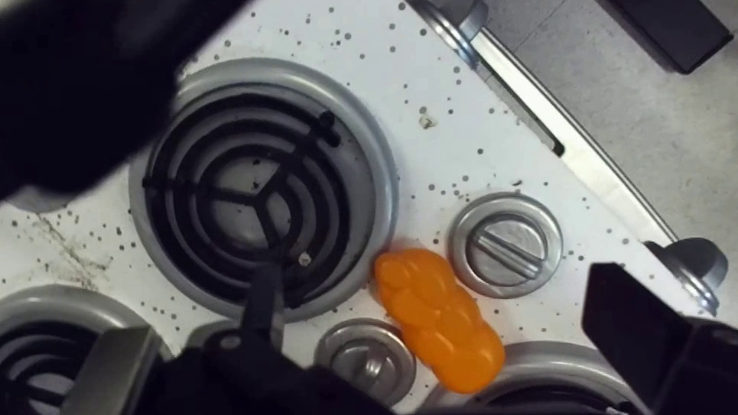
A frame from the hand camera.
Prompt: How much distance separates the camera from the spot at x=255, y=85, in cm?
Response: Approximately 26.4 centimetres

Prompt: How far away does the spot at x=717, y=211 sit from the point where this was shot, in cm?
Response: Approximately 87.7 centimetres

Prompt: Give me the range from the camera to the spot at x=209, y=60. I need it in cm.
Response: Approximately 27.1 centimetres

